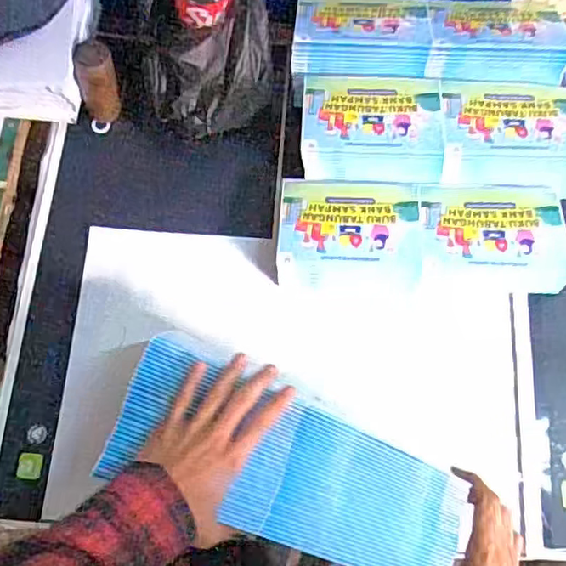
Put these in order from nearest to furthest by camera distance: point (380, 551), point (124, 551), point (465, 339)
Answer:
1. point (124, 551)
2. point (380, 551)
3. point (465, 339)

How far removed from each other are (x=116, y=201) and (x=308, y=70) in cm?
27.7

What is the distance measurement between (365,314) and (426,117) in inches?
8.92

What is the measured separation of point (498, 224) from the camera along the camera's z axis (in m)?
0.642

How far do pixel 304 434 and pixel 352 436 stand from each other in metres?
0.042

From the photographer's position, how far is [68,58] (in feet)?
2.168

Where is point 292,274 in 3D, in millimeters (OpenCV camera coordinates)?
(10, -10, 635)

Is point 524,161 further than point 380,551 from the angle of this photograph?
Yes

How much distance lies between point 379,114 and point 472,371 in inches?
11.69

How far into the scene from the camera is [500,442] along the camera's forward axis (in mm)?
611

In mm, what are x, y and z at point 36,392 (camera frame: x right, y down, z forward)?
(-269, 119, 644)

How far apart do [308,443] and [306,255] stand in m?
0.202

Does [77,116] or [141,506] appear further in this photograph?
[77,116]

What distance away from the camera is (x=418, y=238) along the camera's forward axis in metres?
0.633

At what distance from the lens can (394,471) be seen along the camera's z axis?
1.668ft

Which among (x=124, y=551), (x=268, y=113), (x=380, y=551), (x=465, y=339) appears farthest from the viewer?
(x=268, y=113)

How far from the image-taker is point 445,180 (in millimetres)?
649

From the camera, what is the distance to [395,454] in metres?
0.513

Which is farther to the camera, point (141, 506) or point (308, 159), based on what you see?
point (308, 159)

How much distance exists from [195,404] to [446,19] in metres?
0.520

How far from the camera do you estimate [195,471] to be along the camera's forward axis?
0.466m

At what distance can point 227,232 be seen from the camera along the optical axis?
0.732 m

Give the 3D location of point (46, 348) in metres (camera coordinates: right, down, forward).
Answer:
(-0.266, 0.073, 0.664)
